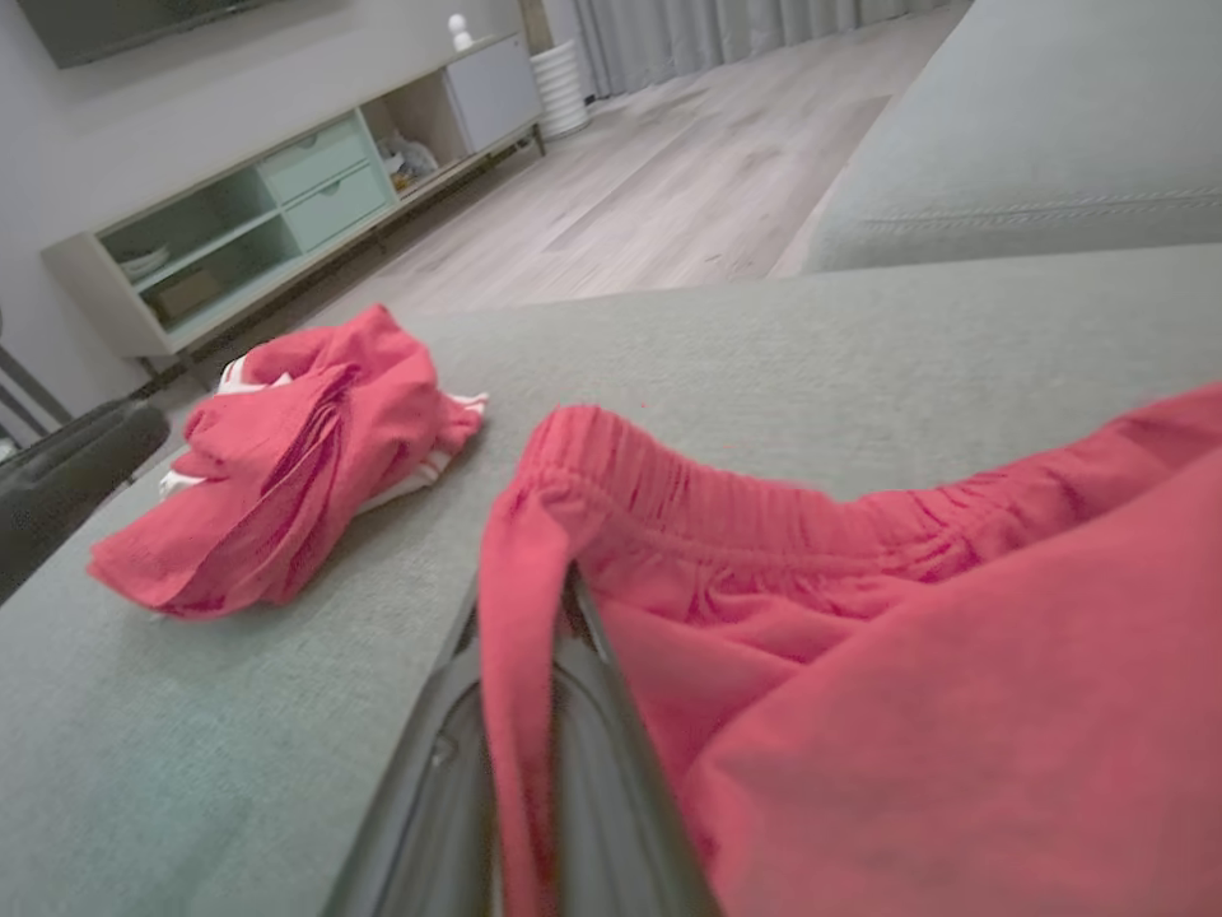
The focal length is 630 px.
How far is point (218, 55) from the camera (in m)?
1.998
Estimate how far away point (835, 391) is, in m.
0.225
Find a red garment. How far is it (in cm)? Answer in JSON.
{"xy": [307, 443], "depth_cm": 25.3}
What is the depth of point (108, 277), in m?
1.646
